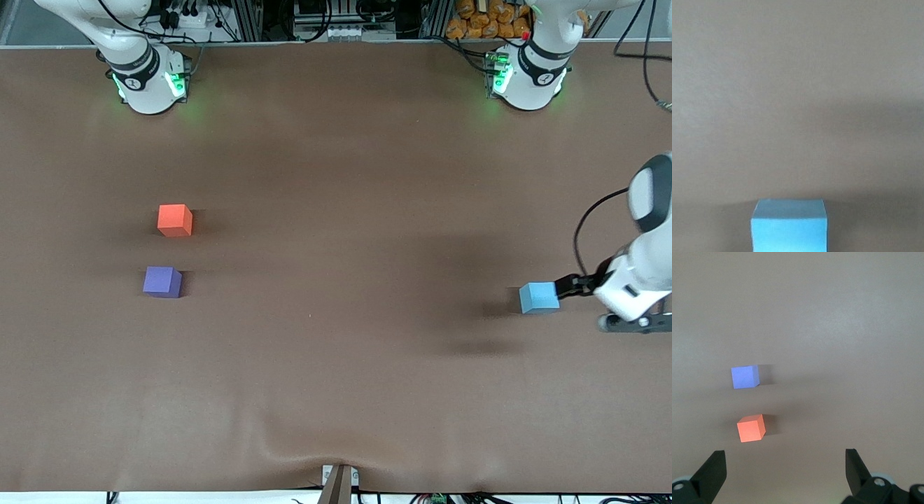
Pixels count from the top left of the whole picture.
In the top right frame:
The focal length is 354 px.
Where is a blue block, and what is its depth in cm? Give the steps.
Position in the image: (788, 245)
Endpoints: (752, 244), (827, 243)
Size in the image = √((827 − 752)² + (244 − 243)²) = 75 px
Real size ≈ 5.9 cm
Depth = focal length × real size ÷ size in the image = 354 × 5.9 ÷ 75 = 27.8 cm
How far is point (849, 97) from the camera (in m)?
0.320
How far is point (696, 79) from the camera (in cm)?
31.7
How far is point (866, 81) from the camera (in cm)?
31.7
